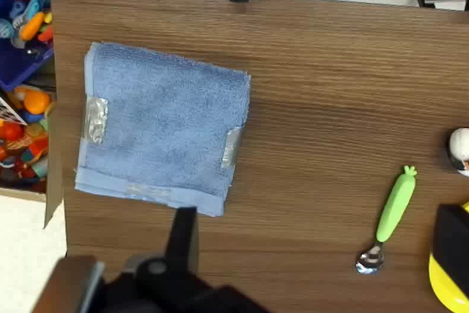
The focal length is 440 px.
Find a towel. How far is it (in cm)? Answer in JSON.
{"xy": [164, 129], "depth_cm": 48.0}
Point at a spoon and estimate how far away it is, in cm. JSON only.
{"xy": [394, 213], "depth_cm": 51.1}
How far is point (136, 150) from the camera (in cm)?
49.0
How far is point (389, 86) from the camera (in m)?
0.471
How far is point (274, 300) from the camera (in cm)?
57.1
